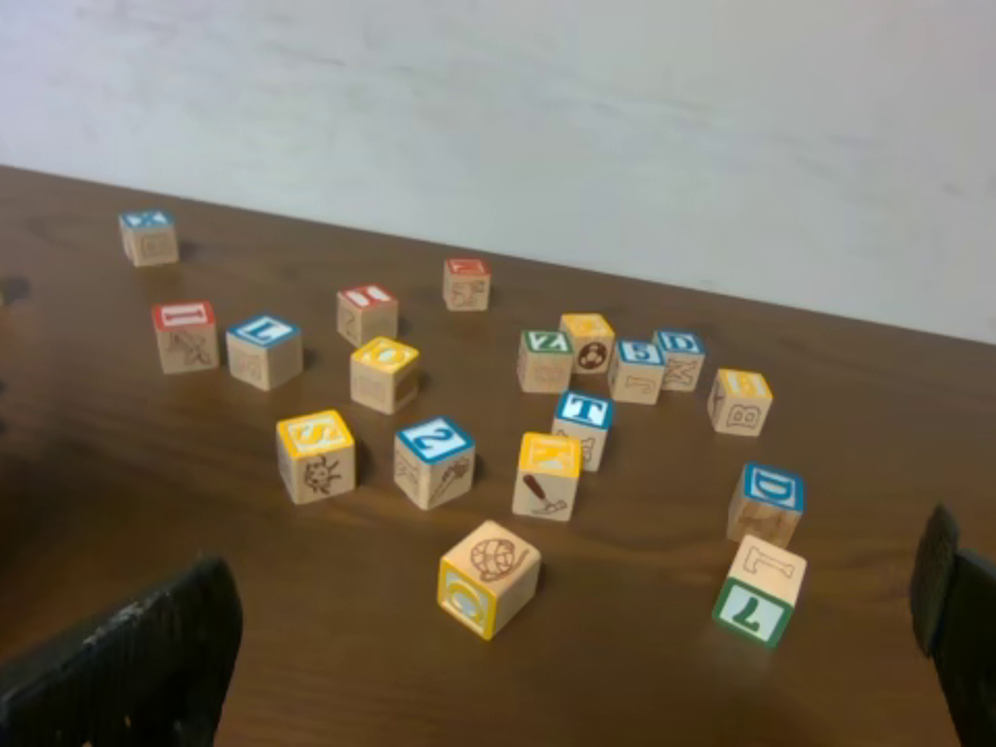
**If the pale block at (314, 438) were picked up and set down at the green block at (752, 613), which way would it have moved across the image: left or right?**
right

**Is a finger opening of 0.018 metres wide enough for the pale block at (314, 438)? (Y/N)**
N

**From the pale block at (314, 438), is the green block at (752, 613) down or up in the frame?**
down

